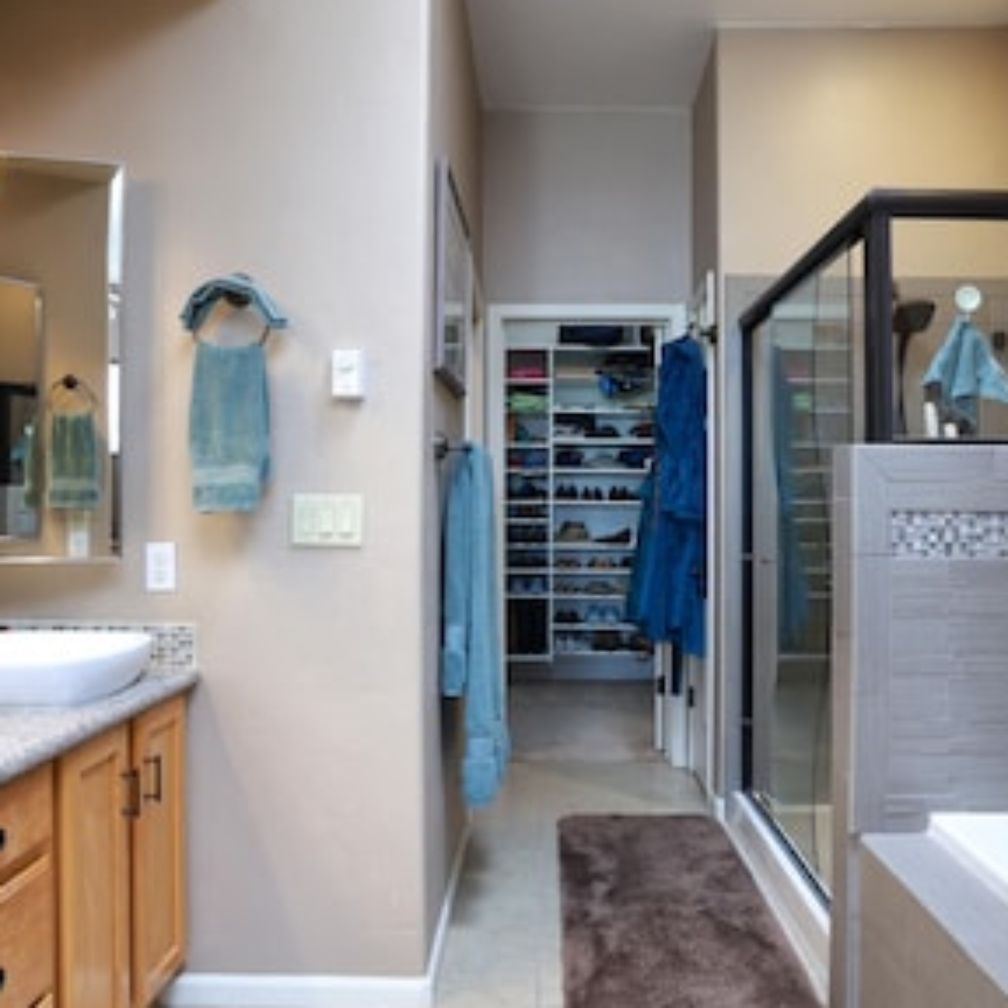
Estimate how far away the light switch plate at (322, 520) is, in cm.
213.9
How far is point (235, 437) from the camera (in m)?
2.080
